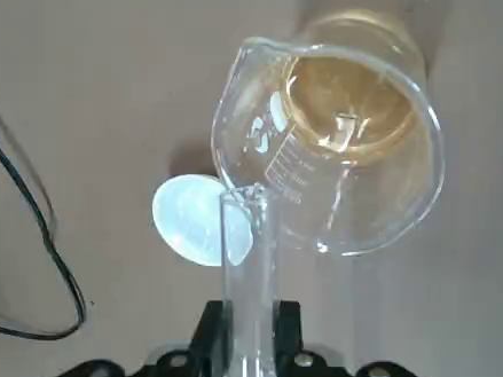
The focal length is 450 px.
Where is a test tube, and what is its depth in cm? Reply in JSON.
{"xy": [249, 209], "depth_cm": 13.8}
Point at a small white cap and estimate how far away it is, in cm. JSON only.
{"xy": [186, 203], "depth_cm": 27.4}
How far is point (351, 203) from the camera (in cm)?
18.5
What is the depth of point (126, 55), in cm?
25.7
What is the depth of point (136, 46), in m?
0.25
